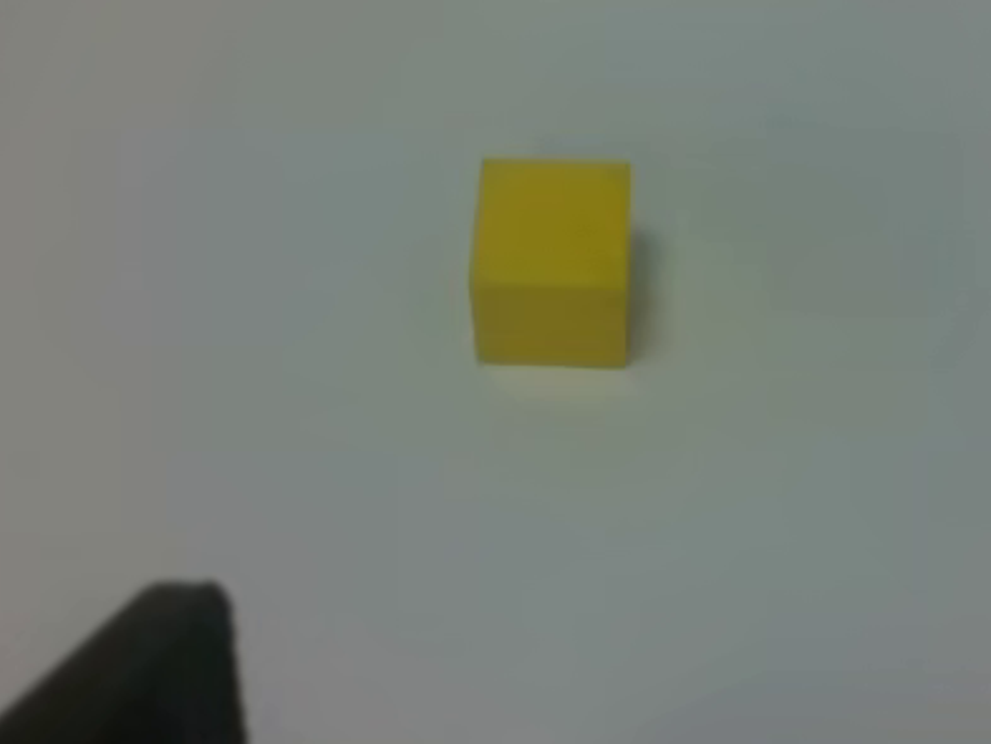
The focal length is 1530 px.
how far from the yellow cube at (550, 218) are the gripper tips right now 27 cm.
